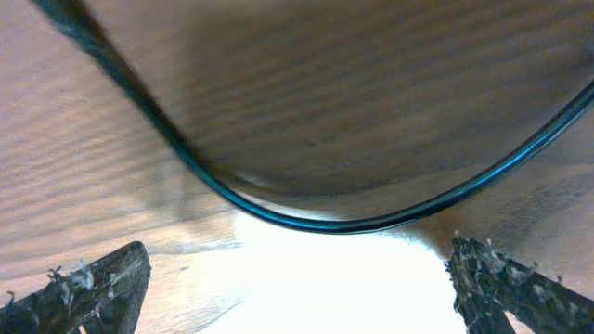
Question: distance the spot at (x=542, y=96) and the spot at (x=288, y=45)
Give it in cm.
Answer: About 7.5 cm apart.

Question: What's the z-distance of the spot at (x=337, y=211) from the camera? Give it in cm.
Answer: About 10.4 cm from the camera.

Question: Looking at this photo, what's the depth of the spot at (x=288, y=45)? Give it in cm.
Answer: About 9.3 cm.

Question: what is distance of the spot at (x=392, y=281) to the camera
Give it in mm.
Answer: It's about 107 mm away.

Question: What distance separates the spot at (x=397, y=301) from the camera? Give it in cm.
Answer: The camera is 10.8 cm from the spot at (x=397, y=301).

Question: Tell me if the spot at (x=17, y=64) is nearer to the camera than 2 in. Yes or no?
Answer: No.

